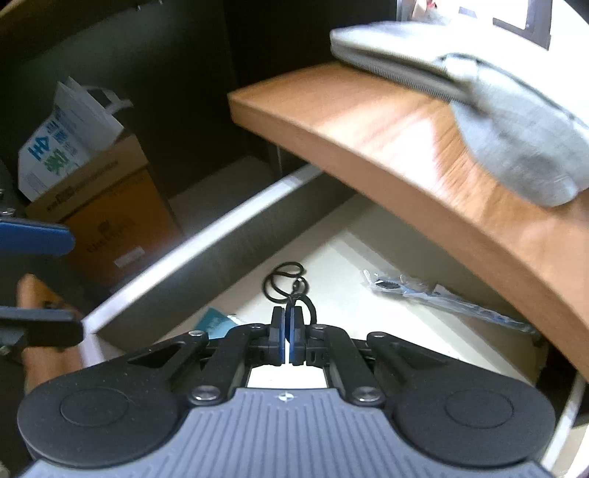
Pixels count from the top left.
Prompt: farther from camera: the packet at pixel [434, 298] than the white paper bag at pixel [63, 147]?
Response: no

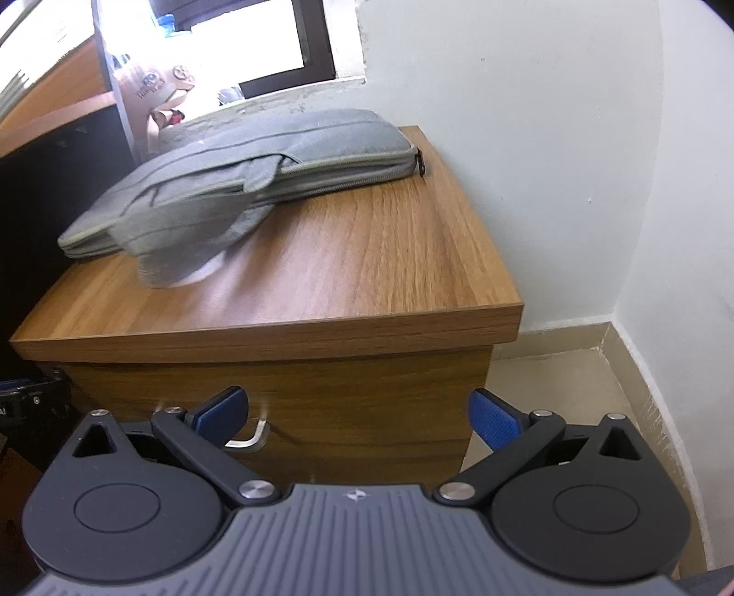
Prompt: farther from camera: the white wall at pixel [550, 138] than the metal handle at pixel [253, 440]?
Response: yes

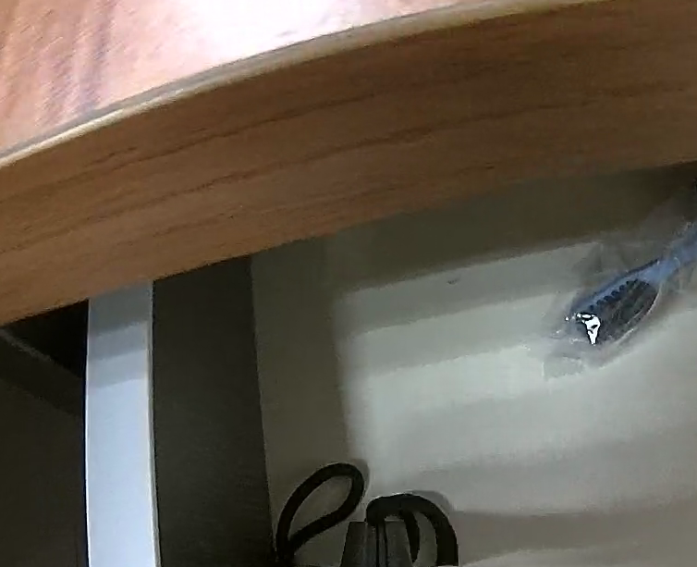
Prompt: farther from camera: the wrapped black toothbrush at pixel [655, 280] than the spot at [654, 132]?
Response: yes

